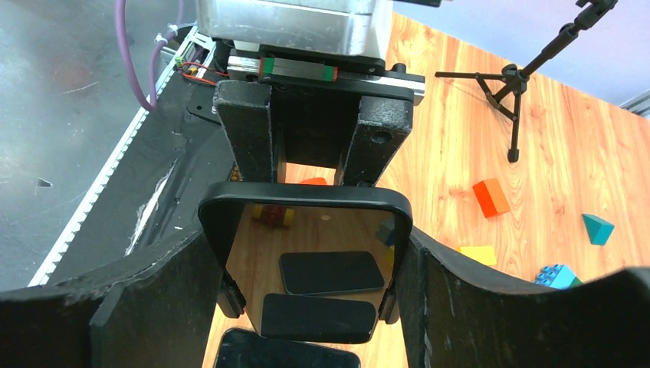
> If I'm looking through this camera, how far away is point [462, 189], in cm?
47.4 centimeters.
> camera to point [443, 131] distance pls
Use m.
0.509 meters.
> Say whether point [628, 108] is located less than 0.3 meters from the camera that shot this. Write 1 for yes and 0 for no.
0
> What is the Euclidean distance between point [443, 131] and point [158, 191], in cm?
40.7 centimeters.
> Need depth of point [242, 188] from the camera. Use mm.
103 millimeters.
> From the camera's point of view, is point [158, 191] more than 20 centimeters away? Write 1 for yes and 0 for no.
1
